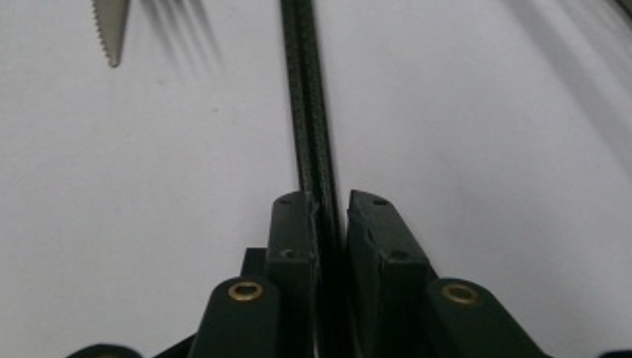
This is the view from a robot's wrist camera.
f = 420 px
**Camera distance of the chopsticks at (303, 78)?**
Around 13.4 cm

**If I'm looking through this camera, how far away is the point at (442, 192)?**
Around 11.8 cm

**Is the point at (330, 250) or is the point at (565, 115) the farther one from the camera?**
The point at (565, 115)

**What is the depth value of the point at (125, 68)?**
Around 13.7 cm

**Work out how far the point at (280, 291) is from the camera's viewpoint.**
Around 7.1 cm

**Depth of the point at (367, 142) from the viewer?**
Around 12.5 cm

